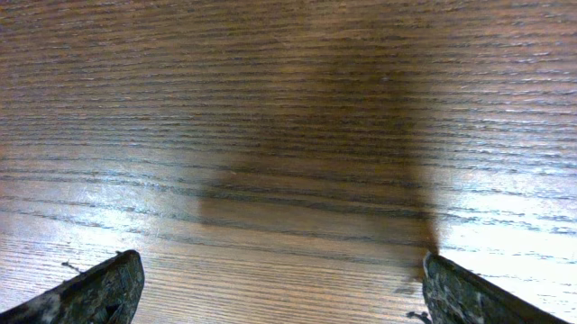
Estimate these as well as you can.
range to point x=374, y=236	0.096 metres
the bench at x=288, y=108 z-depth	0.087 metres
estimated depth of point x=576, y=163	0.077 metres
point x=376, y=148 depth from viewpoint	0.086 metres
